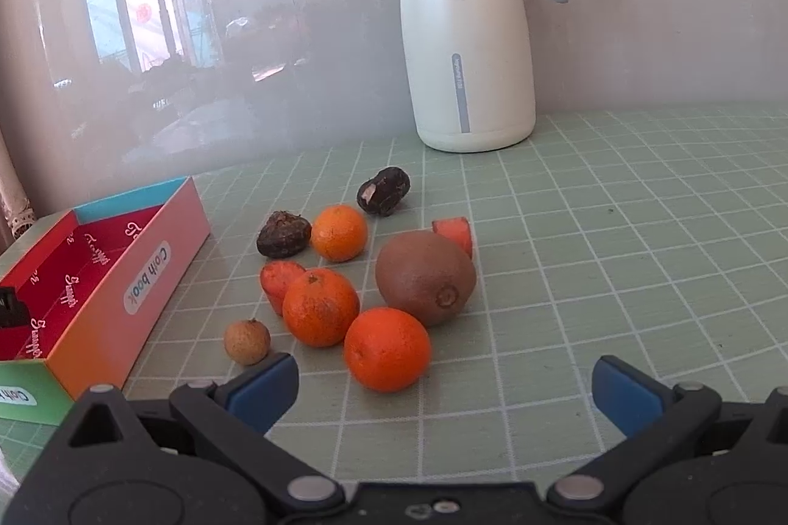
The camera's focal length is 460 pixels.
Question: Sweeping upward from the bottom border of the picture, would the brown kiwi be reached after the jug?
(1) no (2) yes
Answer: (1) no

Question: Is the sign of range_to(the jug) minus range_to(the brown kiwi) negative or positive?
(1) negative (2) positive
Answer: (2) positive

Question: If the camera's far clipping plane were pulled steadily inward, which of the smaller orange @ column 384, row 347 or the jug would get clipped first?
(1) the jug (2) the smaller orange
Answer: (1) the jug

Question: Rotate this image 180 degrees: would the jug then appear lower than the brown kiwi?
(1) no (2) yes
Answer: (2) yes

